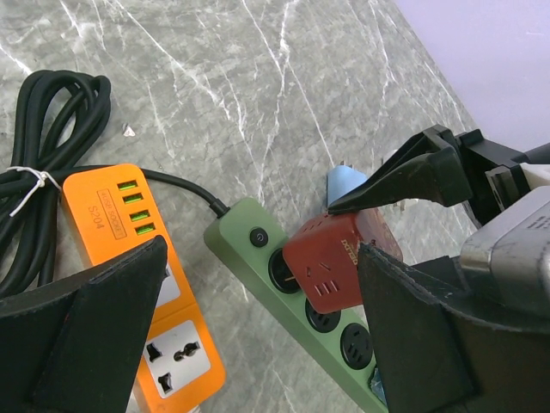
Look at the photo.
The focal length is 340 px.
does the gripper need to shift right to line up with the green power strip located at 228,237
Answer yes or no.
No
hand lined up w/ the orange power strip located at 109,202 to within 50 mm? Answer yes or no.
No
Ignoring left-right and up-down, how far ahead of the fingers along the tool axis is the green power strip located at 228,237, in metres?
0.061 m
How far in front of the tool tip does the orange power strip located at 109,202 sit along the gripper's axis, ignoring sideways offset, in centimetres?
5.4 cm
